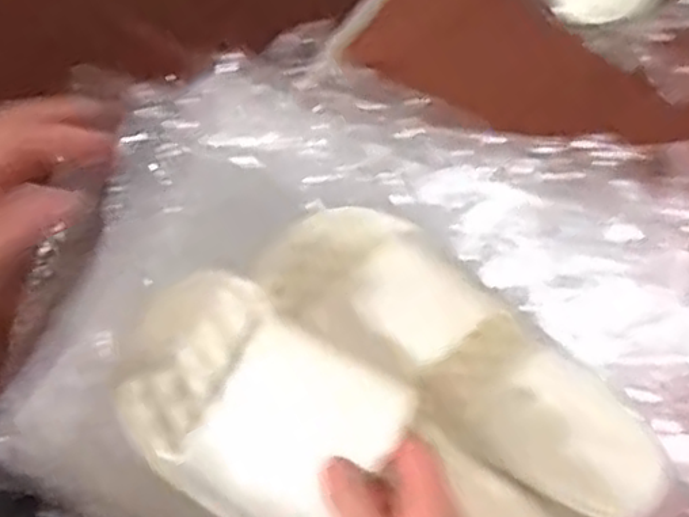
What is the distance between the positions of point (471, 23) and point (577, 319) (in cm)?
28.4

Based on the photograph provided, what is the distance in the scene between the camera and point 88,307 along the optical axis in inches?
22.38

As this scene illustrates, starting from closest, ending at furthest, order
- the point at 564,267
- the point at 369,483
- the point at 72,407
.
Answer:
the point at 369,483 < the point at 72,407 < the point at 564,267

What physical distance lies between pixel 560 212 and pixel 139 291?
0.916 ft

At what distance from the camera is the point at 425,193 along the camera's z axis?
626 millimetres

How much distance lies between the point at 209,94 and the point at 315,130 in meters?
0.079

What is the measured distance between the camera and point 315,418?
1.501ft

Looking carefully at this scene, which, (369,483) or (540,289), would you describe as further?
(540,289)

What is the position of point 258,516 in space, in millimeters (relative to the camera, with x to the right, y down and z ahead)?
(-44, 133, 455)

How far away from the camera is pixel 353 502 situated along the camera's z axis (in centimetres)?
42.2

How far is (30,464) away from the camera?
1.752 feet

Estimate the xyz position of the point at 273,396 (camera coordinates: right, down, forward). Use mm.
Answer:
(-36, 71, 456)

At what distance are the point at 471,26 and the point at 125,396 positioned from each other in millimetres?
447

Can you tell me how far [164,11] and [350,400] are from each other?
21.56 inches

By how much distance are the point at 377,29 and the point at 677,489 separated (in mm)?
407

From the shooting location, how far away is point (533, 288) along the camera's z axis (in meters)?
0.601

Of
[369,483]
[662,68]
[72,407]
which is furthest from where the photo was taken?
[662,68]

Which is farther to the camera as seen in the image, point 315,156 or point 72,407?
point 315,156

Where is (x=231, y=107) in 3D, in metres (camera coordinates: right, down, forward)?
(-0.079, -0.104, 0.619)

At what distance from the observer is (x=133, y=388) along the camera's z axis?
46.0 cm

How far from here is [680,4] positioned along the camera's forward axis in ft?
2.481

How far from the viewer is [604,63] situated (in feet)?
2.456
